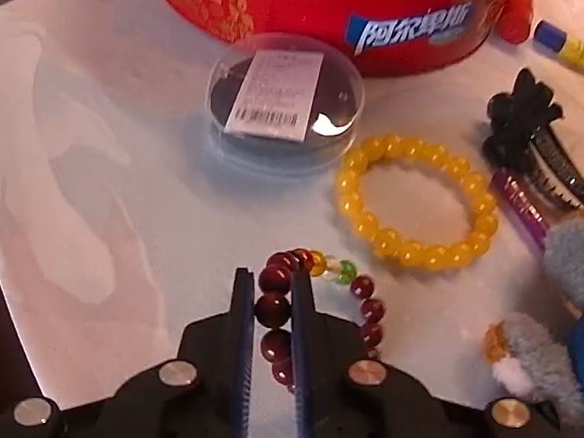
Prompt: If paper is unrolled rightward across the image from beyond both, which of the label @ <273, 102> or the purple tube @ <505, 184> vanishes under it second?
Response: the purple tube

Prompt: If the purple tube @ <505, 184> were pushed straight away from the label @ <273, 102>, which way would it move from the camera's view, right or left?
Response: right

Prompt: In image coordinates where y increases downward, which object has the smaller y value: the label @ <273, 102> or the purple tube @ <505, 184>?
Response: the label

Prompt: If you pan a magnifier upward starting at the photo's bottom edge, which of the label @ <273, 102> or the blue cap @ <551, 36> does it pass over first?
Response: the label

